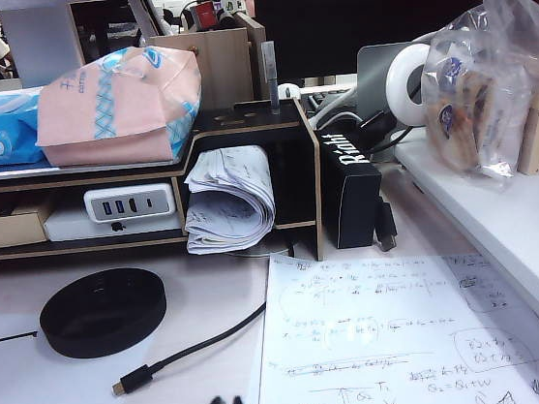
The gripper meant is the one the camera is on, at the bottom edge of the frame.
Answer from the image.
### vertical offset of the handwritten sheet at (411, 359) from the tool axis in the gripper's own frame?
It's 157 millimeters down.

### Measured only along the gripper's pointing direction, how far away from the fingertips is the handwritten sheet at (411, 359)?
About 157 millimeters.

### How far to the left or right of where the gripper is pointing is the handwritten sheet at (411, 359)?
Best guess: 104 millimeters to the right.

